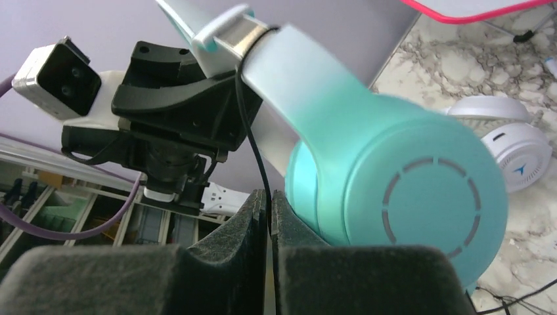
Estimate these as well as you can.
Tell me whether the jaws would still fall short of the white-grey headphones near x=519, y=155 once pushed 0.068 metres along their axis.
yep
Find the distance between the teal cup near x=407, y=189 and the camera. (Unit: meters)
roughly 0.09 metres
With respect to the gripper, is the white-grey headphones near x=519, y=155 located on the left or on the right?
right
